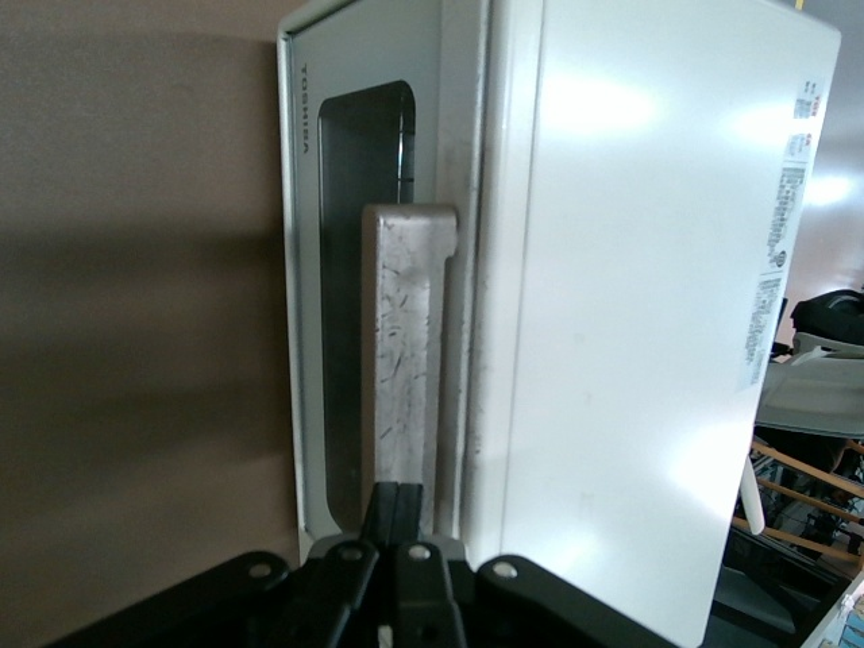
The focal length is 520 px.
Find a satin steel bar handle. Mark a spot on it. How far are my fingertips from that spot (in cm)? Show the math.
Where the fingertips would meet: at (405, 503), depth: about 15.5 cm
Satin steel bar handle: at (409, 239), depth: about 14.9 cm
Ahead = object depth - fingertip depth = 14.9 - 15.5 = -0.6 cm
Right of the fingertips: about 0.2 cm
Down from the fingertips: about -7.8 cm
Distance = sqrt(ahead^2 + right^2 + down^2) = sqrt((-0.6)^2 + 0.2^2 + (-7.8)^2) = 7.8 cm
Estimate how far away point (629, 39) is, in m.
0.158
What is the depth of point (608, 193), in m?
0.170
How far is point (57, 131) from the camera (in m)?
0.245
